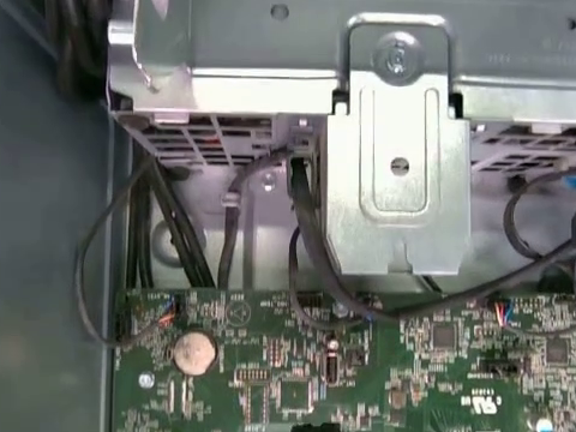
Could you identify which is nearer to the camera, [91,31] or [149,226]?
[91,31]

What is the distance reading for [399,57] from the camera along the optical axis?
163 millimetres

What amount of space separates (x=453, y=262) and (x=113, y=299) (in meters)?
0.160

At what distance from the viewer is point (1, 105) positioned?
14.4 cm

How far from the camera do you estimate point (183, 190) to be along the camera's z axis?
0.256 meters

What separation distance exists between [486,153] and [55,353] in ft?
0.639

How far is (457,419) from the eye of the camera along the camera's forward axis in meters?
0.230

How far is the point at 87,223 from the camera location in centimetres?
20.3

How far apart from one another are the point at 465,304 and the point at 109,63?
0.192 meters

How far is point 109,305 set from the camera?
225mm

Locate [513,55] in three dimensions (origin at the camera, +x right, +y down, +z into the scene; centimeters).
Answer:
(7.7, -5.4, 16.4)

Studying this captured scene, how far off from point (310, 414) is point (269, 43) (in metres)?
0.169

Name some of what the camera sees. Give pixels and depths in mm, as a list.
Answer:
- metal drive cage [397, 157]: 160 mm

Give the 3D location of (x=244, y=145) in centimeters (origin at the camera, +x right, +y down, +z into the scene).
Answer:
(-1.9, -3.0, 20.7)

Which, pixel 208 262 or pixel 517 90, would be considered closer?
pixel 517 90

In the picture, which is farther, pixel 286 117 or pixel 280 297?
pixel 280 297

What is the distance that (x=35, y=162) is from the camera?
6.39 inches

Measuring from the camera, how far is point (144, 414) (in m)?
0.225
